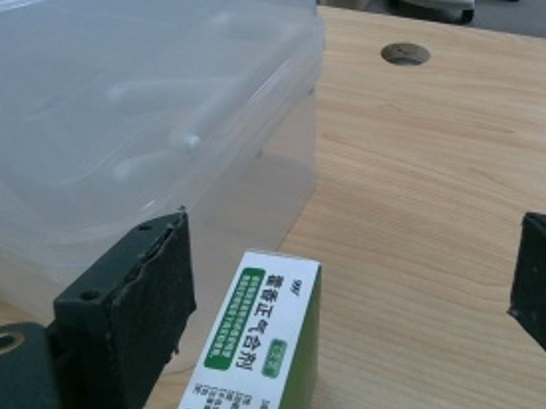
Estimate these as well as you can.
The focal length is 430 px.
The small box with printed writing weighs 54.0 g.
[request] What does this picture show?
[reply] A white and green box with Chinese writing sits between black gripper fingers on a light wooden desk, next to a translucent plastic container.
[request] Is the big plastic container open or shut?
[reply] The plastic container is shut.
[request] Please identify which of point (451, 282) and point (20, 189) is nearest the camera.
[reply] point (20, 189)
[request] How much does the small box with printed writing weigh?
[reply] It weighs 54.0 g.
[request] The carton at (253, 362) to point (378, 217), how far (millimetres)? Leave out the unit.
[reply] 177
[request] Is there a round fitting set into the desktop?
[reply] Yes, there is.
